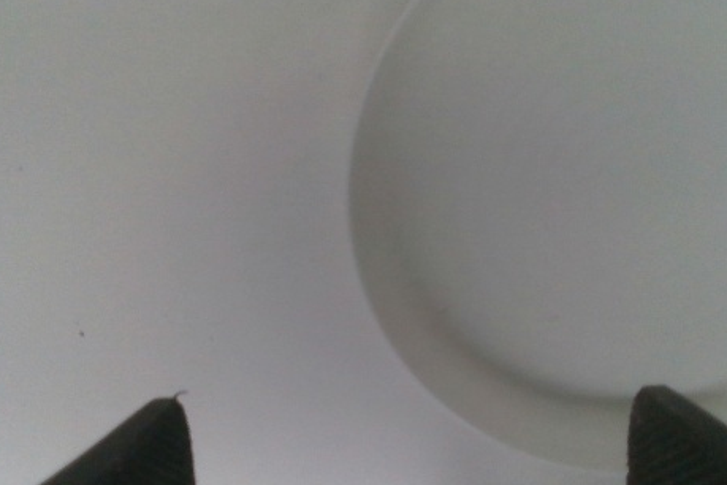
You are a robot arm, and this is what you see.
Along the gripper's forward direction, how far do the fingertips have left to the white bowl at pixel 623,202?
1: 16.8 centimetres
2: 11.5 centimetres
3: 24.7 centimetres
-> 2
For the white bowl at pixel 623,202, what's the left/right correction for the gripper?
1: left: 7.0 centimetres
2: right: 7.0 centimetres
-> 2
I'd like to know the vertical offset, gripper frame, from my fingers' line to the white bowl at pixel 623,202. (Unit: centimetres)
-> Up: 0.6 centimetres
